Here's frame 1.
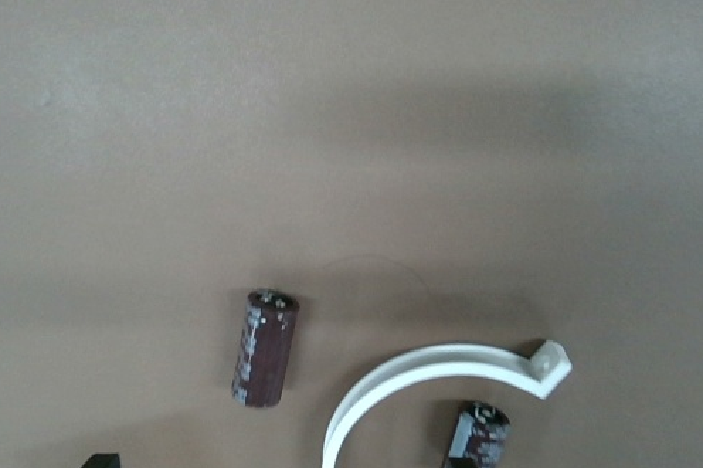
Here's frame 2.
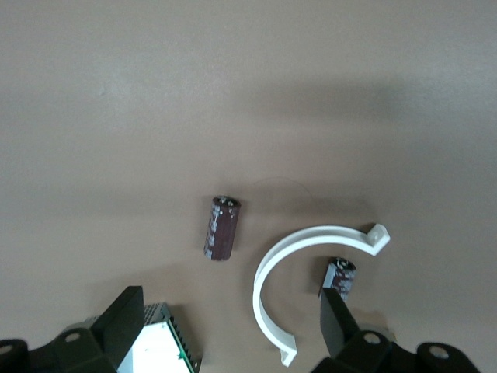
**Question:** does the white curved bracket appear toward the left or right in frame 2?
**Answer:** right

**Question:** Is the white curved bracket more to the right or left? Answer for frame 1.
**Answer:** right

